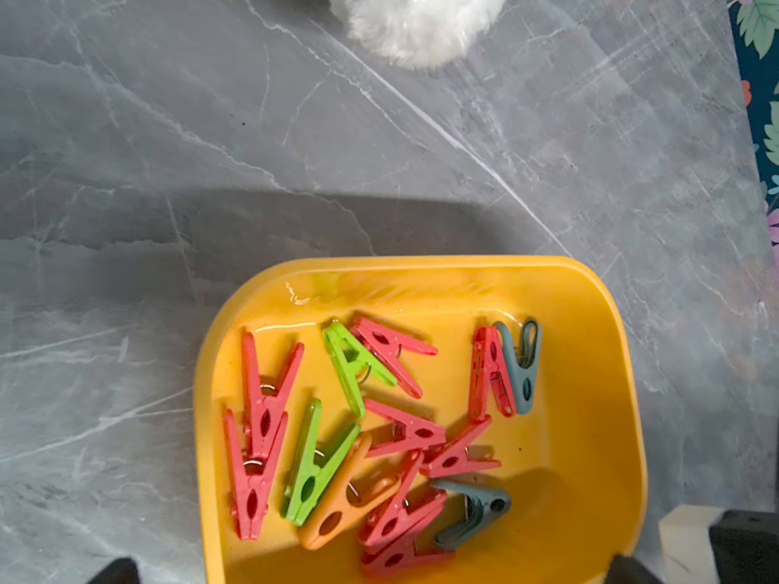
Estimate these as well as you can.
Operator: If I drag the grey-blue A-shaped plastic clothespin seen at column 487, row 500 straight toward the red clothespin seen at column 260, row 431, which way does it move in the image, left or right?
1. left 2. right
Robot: 1. left
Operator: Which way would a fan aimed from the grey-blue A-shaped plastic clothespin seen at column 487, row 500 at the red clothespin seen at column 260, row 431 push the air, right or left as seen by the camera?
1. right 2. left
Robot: 2. left
